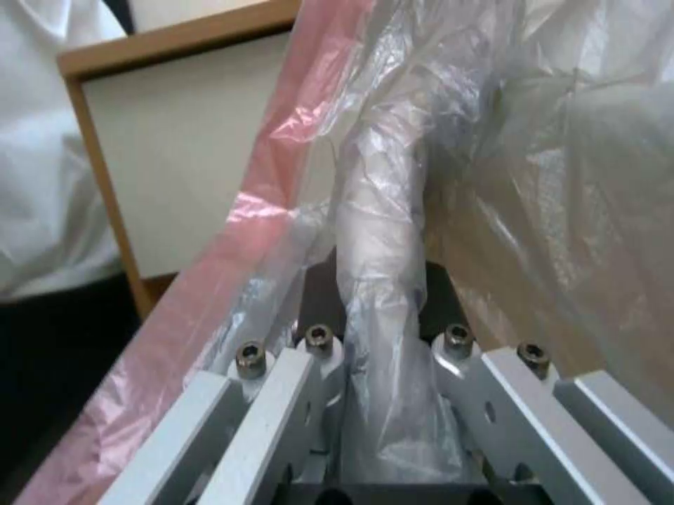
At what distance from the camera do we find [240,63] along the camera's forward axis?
29.0cm

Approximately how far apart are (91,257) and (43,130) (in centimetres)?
10.7

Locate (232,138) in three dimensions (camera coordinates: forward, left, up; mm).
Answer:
(311, 96, 75)

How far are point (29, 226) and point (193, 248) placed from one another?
0.470 ft

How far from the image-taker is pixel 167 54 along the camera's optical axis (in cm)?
28.2

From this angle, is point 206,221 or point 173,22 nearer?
point 206,221

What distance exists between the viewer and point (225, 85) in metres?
0.297

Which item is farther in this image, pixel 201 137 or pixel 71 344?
pixel 71 344

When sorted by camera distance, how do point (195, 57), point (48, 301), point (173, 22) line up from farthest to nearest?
point (173, 22) → point (48, 301) → point (195, 57)

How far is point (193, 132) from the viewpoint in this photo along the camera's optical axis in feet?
1.017

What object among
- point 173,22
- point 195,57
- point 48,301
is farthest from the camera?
point 173,22

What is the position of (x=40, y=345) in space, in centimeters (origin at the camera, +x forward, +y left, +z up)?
(32.4, 28.4, -6.9)

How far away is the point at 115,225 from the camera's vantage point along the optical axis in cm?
33.6

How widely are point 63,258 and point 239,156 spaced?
198 millimetres

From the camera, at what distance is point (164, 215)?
1.098ft

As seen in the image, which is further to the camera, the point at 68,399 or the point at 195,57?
the point at 68,399

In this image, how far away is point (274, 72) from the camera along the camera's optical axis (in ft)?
0.962

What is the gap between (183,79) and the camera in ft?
0.968

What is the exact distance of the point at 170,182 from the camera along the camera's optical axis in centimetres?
32.4

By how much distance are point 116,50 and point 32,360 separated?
228 mm

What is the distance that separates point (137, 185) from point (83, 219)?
0.098 metres

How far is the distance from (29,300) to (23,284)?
0.012 metres

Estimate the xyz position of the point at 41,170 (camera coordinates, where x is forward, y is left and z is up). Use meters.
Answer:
(0.337, 0.293, 0.059)
